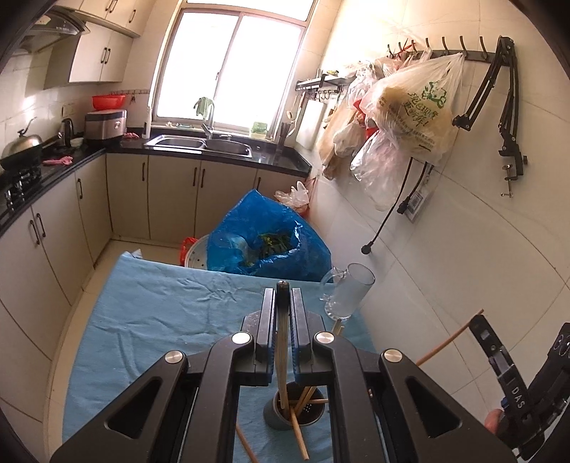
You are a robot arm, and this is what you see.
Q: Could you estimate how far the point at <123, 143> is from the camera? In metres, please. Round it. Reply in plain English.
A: Roughly 1.13 m from the viewpoint.
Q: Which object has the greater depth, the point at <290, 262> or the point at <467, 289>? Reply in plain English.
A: I'd go with the point at <290, 262>.
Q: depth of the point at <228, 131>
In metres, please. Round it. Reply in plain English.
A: Its depth is about 1.72 m.
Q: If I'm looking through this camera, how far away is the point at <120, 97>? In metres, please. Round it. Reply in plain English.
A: 1.09 m.
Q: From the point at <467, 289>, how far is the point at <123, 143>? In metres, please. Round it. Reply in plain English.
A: About 1.91 m, straight-line.
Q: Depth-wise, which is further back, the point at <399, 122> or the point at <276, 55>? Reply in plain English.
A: The point at <276, 55> lies farther out.
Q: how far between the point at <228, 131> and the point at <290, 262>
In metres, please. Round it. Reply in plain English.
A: Around 1.54 m, point to point.
